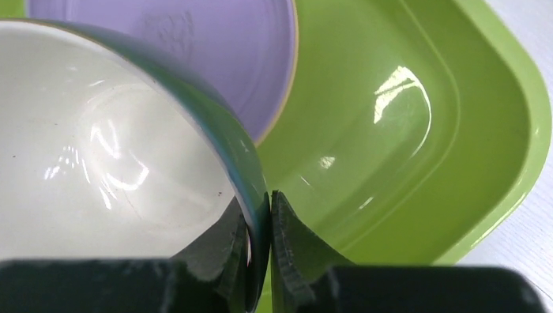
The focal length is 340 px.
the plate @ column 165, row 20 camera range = 0.246 m
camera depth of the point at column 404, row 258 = 0.203 m
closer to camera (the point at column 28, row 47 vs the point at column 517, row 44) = The point at column 28, row 47
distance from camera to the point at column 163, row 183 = 0.178 m
